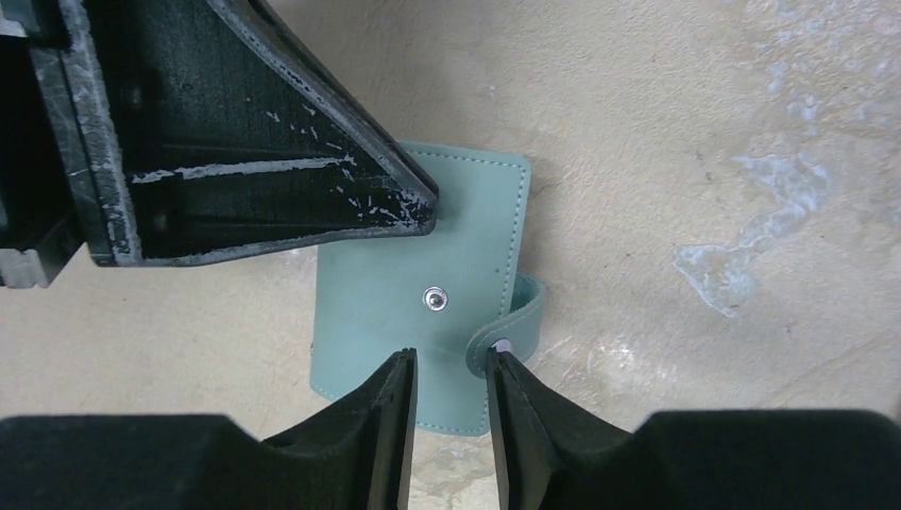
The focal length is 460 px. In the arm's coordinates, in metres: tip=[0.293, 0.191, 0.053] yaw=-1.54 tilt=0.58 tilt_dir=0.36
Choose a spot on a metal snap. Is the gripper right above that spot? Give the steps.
Metal snap: pixel (436, 296)
Going straight down, the gripper lands at: (463, 349)
Error right in the image ~ -0.009 m
Error up in the image ~ 0.019 m
Image right, in the arm's axes = (cos(yaw), sin(yaw)) = (cos(-1.54), sin(-1.54)) = (0.031, -1.000)
Image up, in the arm's axes = (-sin(yaw), cos(yaw)) = (1.000, 0.031)
Move = error right * image right + error up * image up = -0.009 * (0.031, -1.000) + 0.019 * (1.000, 0.031) = (0.019, 0.010) m
Goal = tip + move = (0.293, 0.191) + (0.019, 0.010) = (0.312, 0.201) m
Length of the move = sqrt(0.019**2 + 0.010**2) = 0.021 m
Lined up (within 0.02 m)? 0.021 >= 0.02, so no
